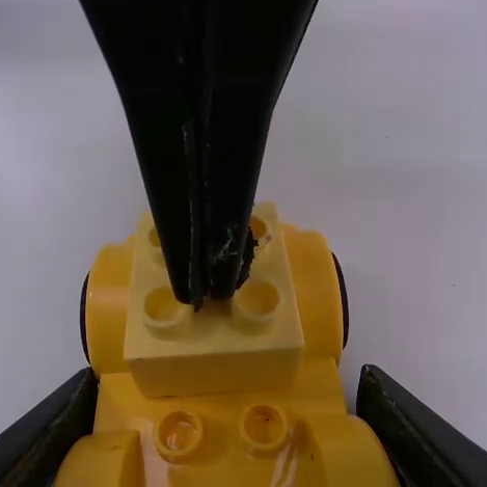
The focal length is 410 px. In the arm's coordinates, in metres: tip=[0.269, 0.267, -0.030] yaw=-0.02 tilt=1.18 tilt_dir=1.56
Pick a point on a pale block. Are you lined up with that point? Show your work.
Pale block: pixel (212, 366)
Where the gripper would land, going straight down: (231, 391)
Offset right in the picture ~ -0.003 m
Offset up in the picture ~ -0.004 m
Picture right, in the arm's axes = (cos(yaw), sin(yaw)) = (cos(-0.02), sin(-0.02)) = (1.000, -0.020)
Picture up, in the arm's axes = (-sin(yaw), cos(yaw)) = (0.020, 1.000)
Move = offset right * picture right + offset up * picture up = -0.003 * (1.000, -0.020) + (-0.004) * (0.020, 1.000) = (-0.003, -0.004) m
New position = tip + move = (0.269, 0.267) + (-0.003, -0.004) = (0.266, 0.263) m
Length of the move = sqrt((-0.003)**2 + (-0.004)**2) = 0.005 m
Lined up (within 0.02 m)? 0.005 < 0.02, so yes
